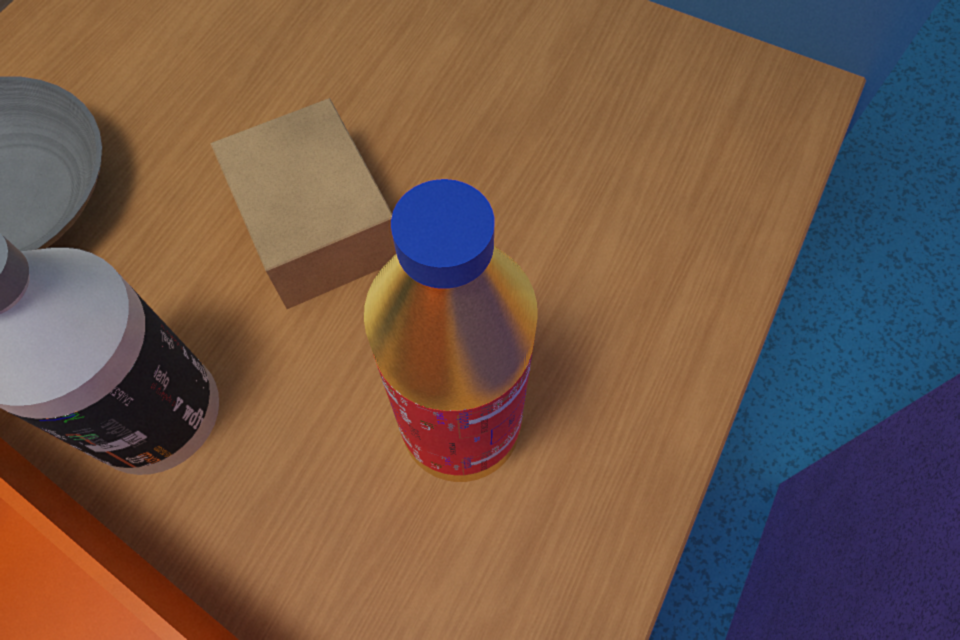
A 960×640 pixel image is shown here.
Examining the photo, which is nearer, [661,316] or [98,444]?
[98,444]

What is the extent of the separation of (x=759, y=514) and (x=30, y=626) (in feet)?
3.44

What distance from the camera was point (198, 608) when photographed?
0.35m

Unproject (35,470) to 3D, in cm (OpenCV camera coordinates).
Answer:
(-22.4, 7.6, 37.4)

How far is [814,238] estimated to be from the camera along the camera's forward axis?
4.493ft

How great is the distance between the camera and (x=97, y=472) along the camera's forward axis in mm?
382

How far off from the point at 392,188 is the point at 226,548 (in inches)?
8.84

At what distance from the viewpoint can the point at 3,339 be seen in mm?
265

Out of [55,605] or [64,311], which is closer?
[64,311]

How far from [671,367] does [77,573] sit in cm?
31.7

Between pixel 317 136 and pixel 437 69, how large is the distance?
12.1 centimetres

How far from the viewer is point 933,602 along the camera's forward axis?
59.2cm

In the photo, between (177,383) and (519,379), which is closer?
(519,379)

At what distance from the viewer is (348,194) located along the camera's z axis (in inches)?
15.66

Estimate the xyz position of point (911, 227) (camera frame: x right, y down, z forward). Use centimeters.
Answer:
(80.2, -17.2, 137.9)

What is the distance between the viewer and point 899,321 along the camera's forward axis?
129.8cm

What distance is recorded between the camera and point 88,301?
283 millimetres

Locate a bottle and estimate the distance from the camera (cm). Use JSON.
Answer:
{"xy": [452, 332], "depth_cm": 23.8}
